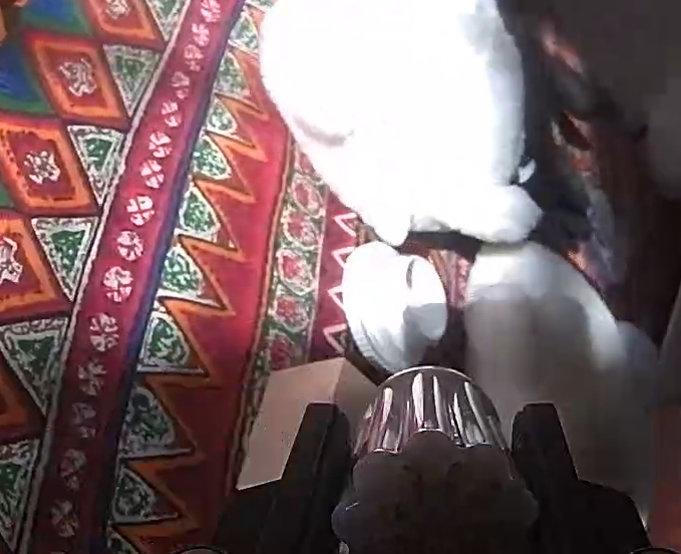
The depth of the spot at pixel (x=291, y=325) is 262 millimeters.
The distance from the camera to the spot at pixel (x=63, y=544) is 174 millimeters.
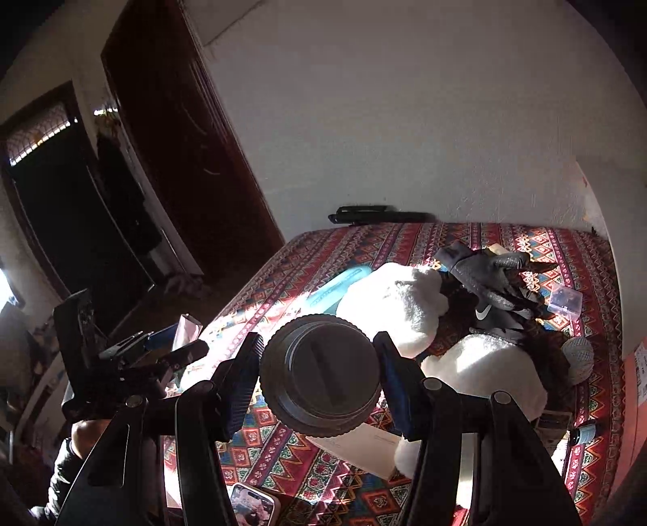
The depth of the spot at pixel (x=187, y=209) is 1510 millimeters.
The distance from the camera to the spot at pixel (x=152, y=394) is 154 millimeters.
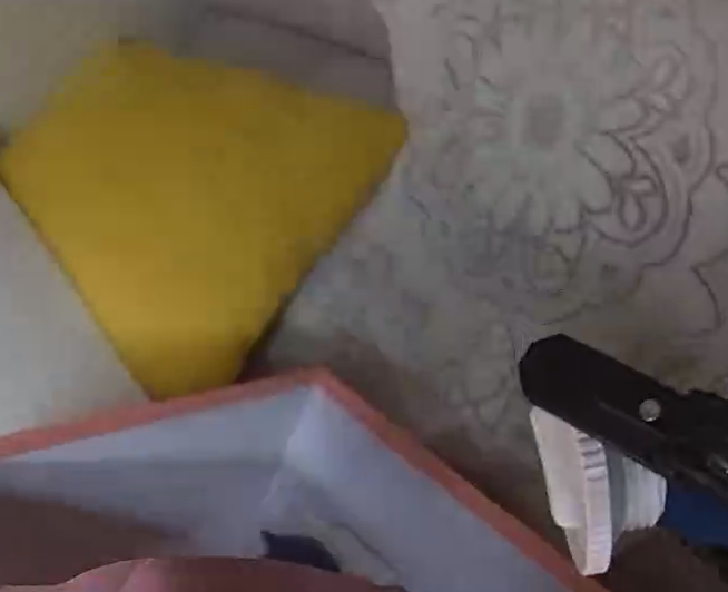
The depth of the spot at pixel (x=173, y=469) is 478 millimeters.
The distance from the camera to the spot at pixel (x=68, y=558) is 423 millimeters.
